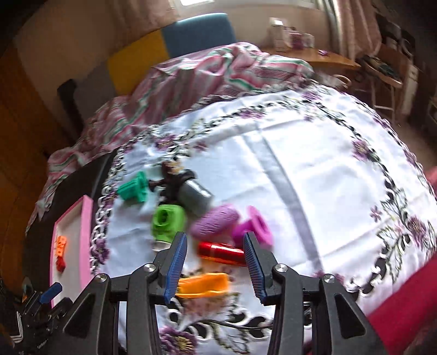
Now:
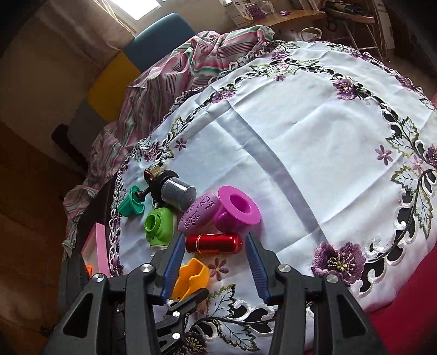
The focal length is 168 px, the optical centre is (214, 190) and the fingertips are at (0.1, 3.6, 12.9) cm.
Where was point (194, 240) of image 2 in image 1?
[209, 247]
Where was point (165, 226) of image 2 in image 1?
[176, 225]
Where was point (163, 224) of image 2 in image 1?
[176, 222]
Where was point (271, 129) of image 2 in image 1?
[292, 164]
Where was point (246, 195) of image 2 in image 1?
[264, 217]
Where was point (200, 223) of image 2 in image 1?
[217, 231]
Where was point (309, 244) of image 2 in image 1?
[308, 269]
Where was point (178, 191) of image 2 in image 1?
[200, 194]
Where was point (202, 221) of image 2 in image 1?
[219, 230]
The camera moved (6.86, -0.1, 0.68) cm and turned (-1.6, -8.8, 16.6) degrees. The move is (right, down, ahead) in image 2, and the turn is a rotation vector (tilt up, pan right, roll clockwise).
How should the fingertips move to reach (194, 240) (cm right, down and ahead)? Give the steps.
Same point in image 1: (209, 247)
Lens distortion: small
Without the rotation = (209, 247) rotated by (1.6, 8.8, -16.6) degrees = (250, 238)
Parallax in x = 250 - 194 = 56 px
Pixels from centre = 250 - 214 = 36 px
Depth = (focal length · move right - pixels from centre · move ahead) / parallax = (168 · 6.86 - 36 · 0.68) / 56 = (1152.48 - 24.48) / 56 = 1128 / 56 = 20.1 cm
Right of the camera ≈ -2.5 cm
Down from the camera ≈ 6.3 cm
Offset = (right, down, depth) - fingertips = (-2.5, 6.3, 20.1) - (0.1, 3.6, 12.9) = (-2.6, 2.7, 7.2) cm
Would closing now pinch that exact spot? no
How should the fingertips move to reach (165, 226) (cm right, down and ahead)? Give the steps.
Same point in image 1: (176, 225)
Lens distortion: small
Without the rotation = (176, 225) rotated by (1.6, 8.8, -16.6) degrees = (213, 225)
Parallax in x = 213 - 165 = 48 px
Pixels from centre = 213 - 214 = -1 px
Depth = (focal length · move right - pixels from centre · move ahead) / parallax = (168 · 6.86 - (-1) · 0.68) / 48 = (1152.48 - (-0.68)) / 48 = 1153.16 / 48 = 24.0 cm
Right of the camera ≈ -7.4 cm
Down from the camera ≈ 5.4 cm
Offset = (right, down, depth) - fingertips = (-7.4, 5.4, 24.0) - (0.1, 3.6, 12.9) = (-7.5, 1.8, 11.1) cm
Would closing now pinch that exact spot? no
